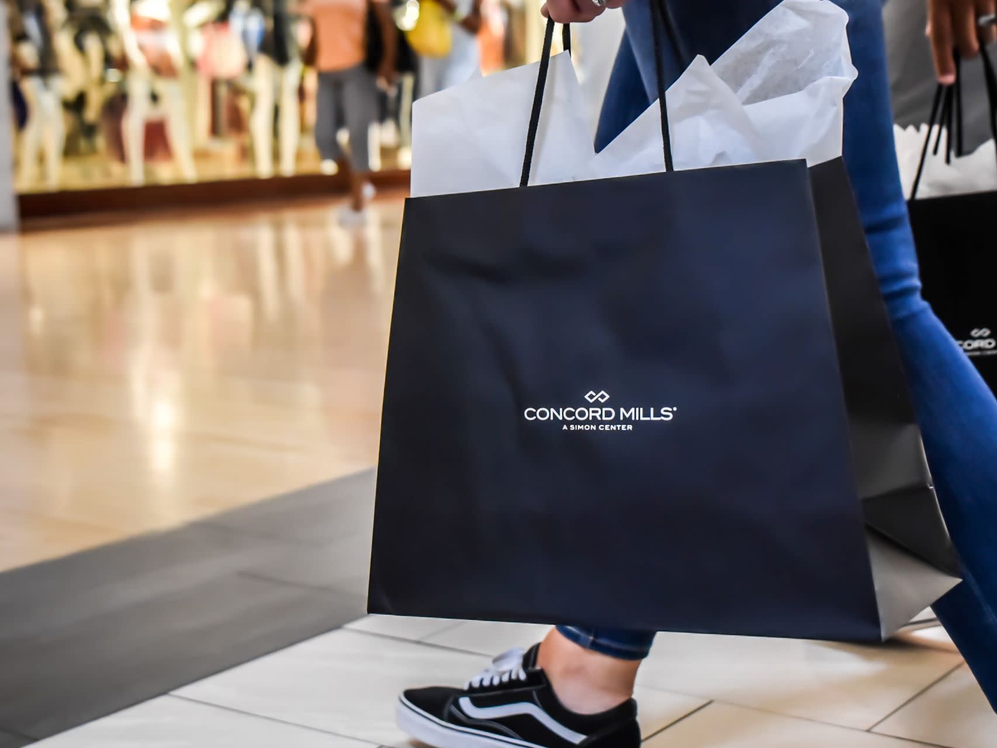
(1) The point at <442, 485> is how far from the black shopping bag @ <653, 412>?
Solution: The black shopping bag @ <653, 412> and the point at <442, 485> are 0.2 m apart.
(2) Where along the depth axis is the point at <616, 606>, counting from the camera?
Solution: The distance between the lens and the point at <616, 606> is 1.9 m.
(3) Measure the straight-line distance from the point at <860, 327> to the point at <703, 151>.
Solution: The point at <860, 327> and the point at <703, 151> are 0.2 m apart.
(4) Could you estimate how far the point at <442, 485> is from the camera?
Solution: The point at <442, 485> is at a depth of 1.9 m.
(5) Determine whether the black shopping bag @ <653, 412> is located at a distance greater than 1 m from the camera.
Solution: yes
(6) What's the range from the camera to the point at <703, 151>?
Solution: The range from the camera to the point at <703, 151> is 1.9 m.
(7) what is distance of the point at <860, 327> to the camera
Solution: The camera depth at the point at <860, 327> is 1.9 m.
